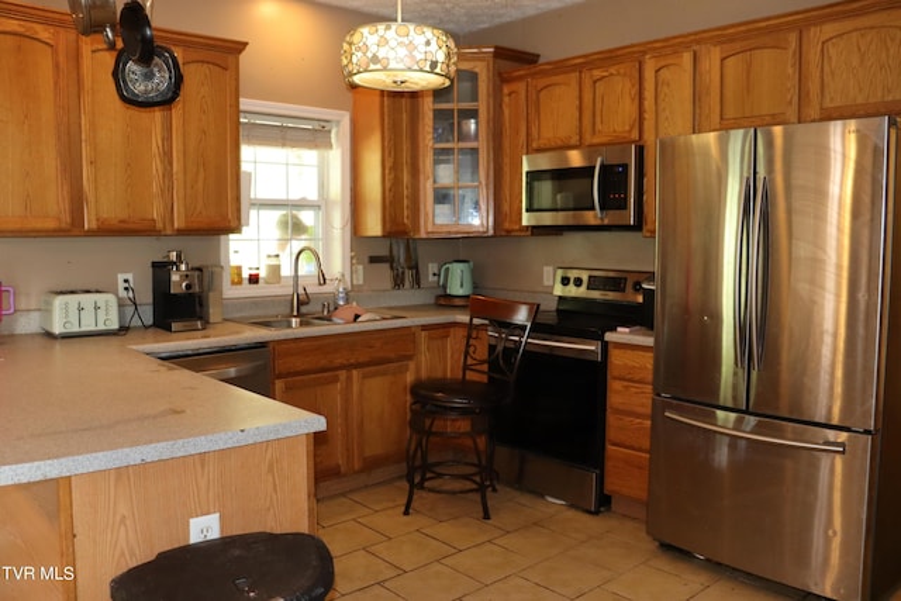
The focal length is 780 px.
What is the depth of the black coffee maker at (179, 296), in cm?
362.9
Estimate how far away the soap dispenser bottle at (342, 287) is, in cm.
448.4
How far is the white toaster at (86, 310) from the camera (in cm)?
341.0
